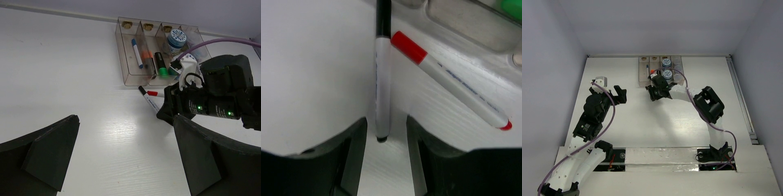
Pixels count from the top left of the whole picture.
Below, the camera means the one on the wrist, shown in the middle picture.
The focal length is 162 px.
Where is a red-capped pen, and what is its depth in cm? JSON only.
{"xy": [453, 83], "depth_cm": 13.5}
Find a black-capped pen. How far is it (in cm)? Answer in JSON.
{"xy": [382, 81], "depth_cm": 14.2}
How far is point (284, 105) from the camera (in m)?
0.165
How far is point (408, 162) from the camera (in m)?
0.161
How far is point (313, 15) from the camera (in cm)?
14.1
